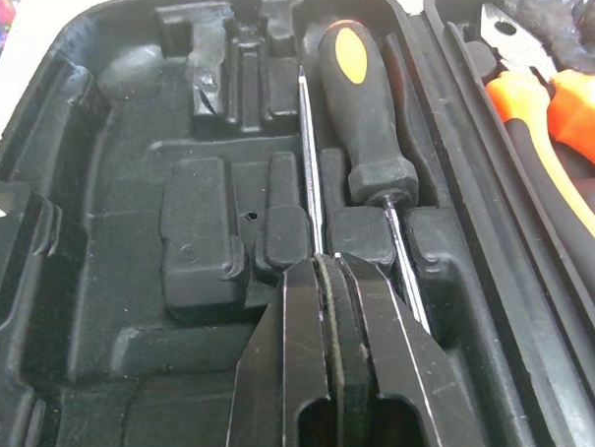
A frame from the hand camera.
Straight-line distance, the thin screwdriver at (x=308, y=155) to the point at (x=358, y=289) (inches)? 2.8
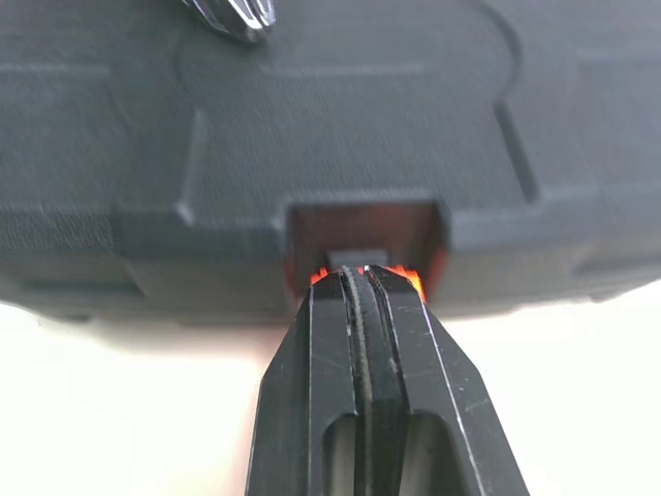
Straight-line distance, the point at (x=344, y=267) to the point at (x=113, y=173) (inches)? 2.3
